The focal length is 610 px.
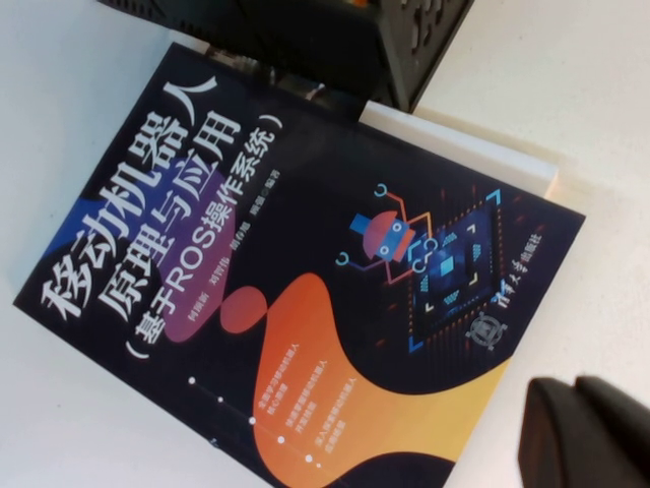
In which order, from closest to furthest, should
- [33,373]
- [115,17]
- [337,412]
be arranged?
[337,412], [33,373], [115,17]

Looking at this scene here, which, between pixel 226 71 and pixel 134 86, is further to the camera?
pixel 134 86

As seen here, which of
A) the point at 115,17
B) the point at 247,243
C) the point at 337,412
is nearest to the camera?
the point at 337,412

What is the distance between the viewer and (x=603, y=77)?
12.39 inches

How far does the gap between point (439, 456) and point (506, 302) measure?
0.236ft

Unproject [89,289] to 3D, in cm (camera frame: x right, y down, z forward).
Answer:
(-12.1, 1.6, 32.3)

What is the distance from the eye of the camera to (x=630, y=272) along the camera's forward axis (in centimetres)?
28.9

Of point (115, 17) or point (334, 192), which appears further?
point (115, 17)

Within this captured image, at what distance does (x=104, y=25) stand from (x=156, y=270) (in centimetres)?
19.9

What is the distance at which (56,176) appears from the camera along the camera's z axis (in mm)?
393

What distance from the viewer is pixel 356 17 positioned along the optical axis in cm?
25.5

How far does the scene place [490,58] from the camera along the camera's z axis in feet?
1.094

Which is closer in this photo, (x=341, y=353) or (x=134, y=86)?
(x=341, y=353)

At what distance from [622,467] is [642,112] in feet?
0.885

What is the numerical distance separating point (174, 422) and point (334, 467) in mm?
101

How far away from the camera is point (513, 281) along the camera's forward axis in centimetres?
27.1

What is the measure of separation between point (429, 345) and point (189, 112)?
0.176m

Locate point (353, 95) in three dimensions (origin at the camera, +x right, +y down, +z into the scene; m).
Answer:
(0.017, -0.088, 0.333)

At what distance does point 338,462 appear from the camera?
0.272m

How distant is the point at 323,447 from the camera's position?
27.5 centimetres

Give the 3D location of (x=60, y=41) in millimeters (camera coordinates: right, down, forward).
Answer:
(-177, -147, 421)

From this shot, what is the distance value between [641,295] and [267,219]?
0.588ft

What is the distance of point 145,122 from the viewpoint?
0.336 metres
